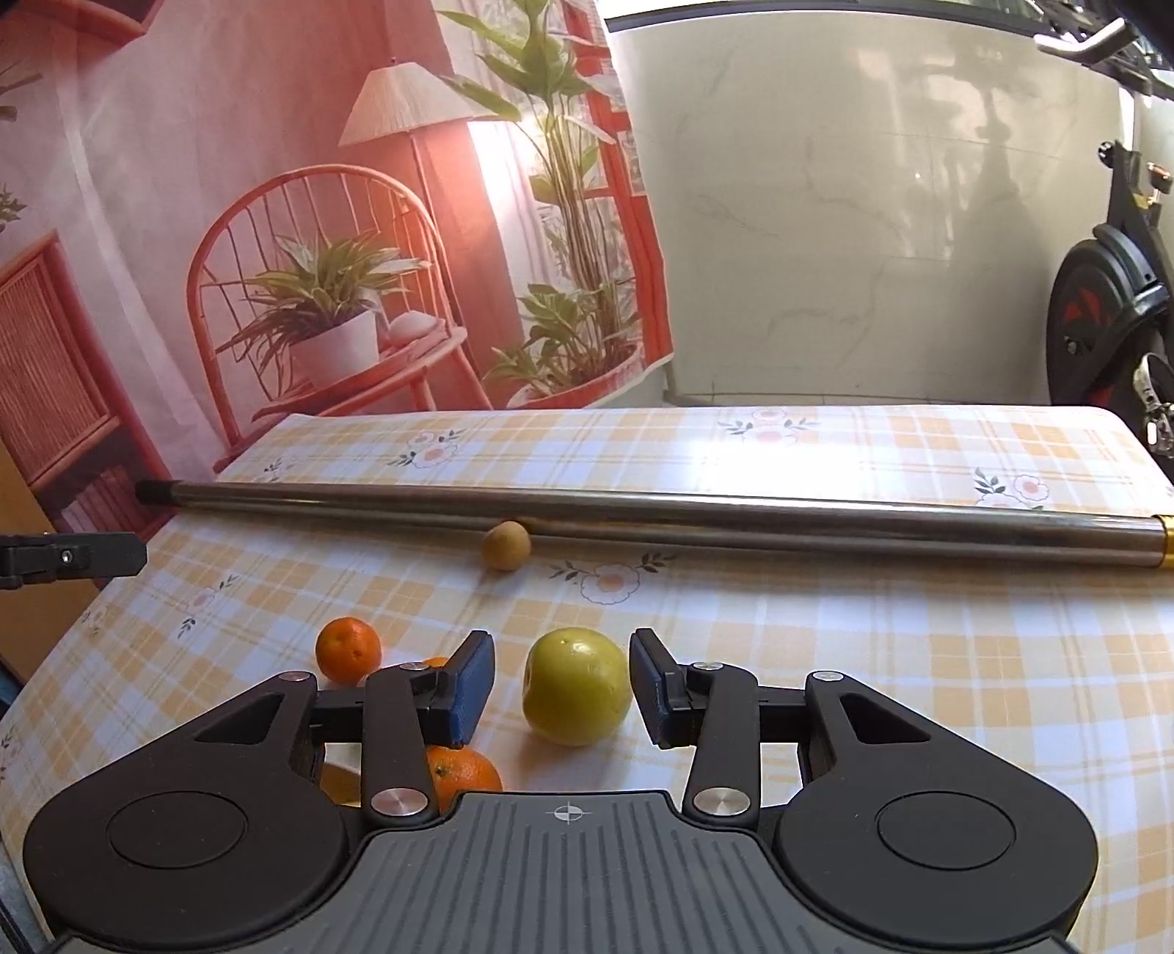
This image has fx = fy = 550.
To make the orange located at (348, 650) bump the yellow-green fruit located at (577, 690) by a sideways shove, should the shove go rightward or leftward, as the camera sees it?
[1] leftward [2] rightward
2
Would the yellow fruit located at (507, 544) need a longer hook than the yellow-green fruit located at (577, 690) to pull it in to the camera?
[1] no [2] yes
2
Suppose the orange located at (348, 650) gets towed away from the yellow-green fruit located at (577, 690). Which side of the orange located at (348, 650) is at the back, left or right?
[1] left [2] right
2
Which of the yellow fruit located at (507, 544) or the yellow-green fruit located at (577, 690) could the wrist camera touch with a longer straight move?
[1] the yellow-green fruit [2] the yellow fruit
2
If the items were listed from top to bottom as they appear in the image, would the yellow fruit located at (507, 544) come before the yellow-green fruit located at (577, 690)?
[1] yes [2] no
1
